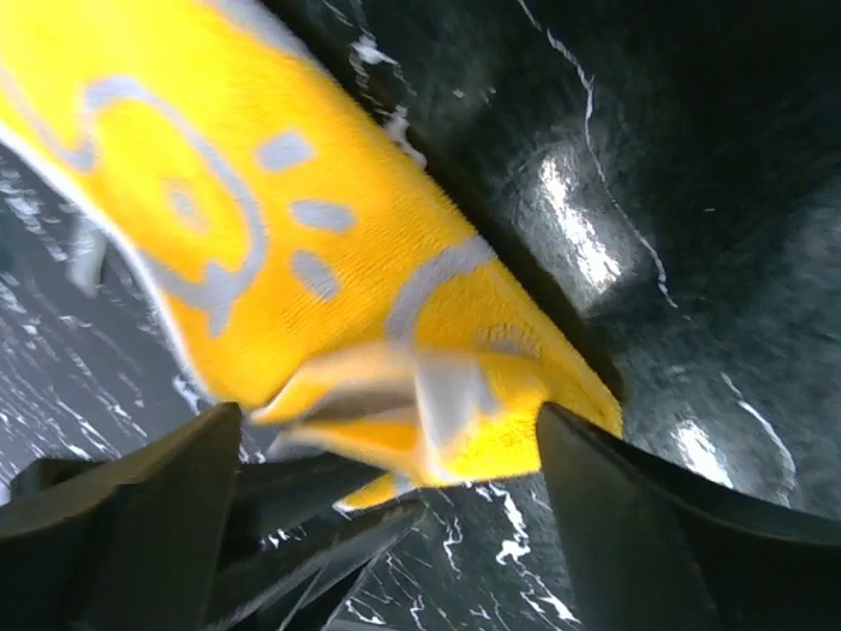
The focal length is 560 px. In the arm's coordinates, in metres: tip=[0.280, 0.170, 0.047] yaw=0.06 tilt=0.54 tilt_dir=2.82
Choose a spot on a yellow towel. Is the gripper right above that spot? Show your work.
Yellow towel: pixel (330, 297)
Spot straight below the gripper: (416, 381)
Offset right in the picture ≈ -0.033 m
Offset up in the picture ≈ 0.014 m
Picture right, in the arm's axes = (cos(yaw), sin(yaw)) = (cos(0.06), sin(0.06)) = (0.998, 0.060)
Picture up, in the arm's axes = (-sin(yaw), cos(yaw)) = (-0.060, 0.998)
Move = offset right · picture right + offset up · picture up = -0.033 · (0.998, 0.060) + 0.014 · (-0.060, 0.998) = (-0.034, 0.012) m
Goal = tip + move = (0.280, 0.170) + (-0.034, 0.012) = (0.246, 0.182) m
Distance to move = √((-0.034)² + 0.012²) = 0.036 m
Lined up (within 0.02 m)? 0.036 ≥ 0.02, so no
